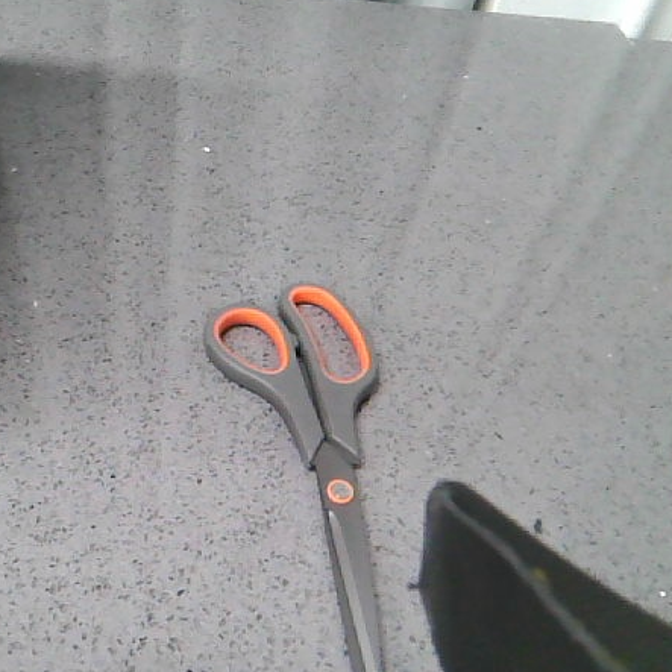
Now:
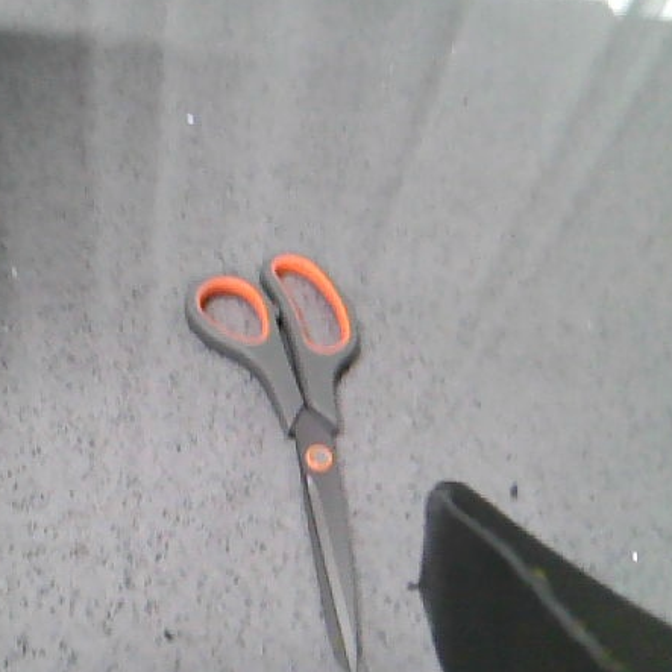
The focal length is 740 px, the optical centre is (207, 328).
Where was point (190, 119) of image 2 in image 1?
[206, 148]
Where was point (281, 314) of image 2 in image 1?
[299, 345]
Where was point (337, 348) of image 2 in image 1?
[356, 379]
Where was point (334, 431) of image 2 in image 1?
[355, 464]
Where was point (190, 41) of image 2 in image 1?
[205, 71]
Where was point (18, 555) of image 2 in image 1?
[41, 590]
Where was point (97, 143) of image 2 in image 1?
[116, 174]
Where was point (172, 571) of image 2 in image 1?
[194, 607]
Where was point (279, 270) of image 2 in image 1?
[297, 300]
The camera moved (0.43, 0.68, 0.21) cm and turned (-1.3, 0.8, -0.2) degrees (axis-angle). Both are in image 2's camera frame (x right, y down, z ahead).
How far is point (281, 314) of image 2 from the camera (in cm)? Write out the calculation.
Match in image 1: (299, 345)
Lens distortion: small
Without the rotation = (299, 345) rotated by (1.3, -0.8, 0.2) degrees = (288, 328)
Shift in y = 328 − 314 = 14 px
Pixels from centre = 328 − 328 = 0 px
Depth = (focal length × move down − pixels from centre × move ahead) ÷ shift = (740 × 0.68 − 0 × 0.21) ÷ 14 = (503.2 − 0) ÷ 14 = 503.2 ÷ 14 = 35.9 cm
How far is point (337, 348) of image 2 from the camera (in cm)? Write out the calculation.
Match in image 1: (356, 379)
Lens distortion: small
Without the rotation = (356, 379) rotated by (1.3, -0.8, 0.2) degrees = (345, 363)
Shift in y = 363 − 348 = 15 px
Pixels from centre = 363 − 328 = 35 px
Depth = (focal length × move down − pixels from centre × move ahead) ÷ shift = (740 × 0.68 − 35 × 0.21) ÷ 15 = (503.2 − 7.35) ÷ 15 = 495.85 ÷ 15 = 33.1 cm
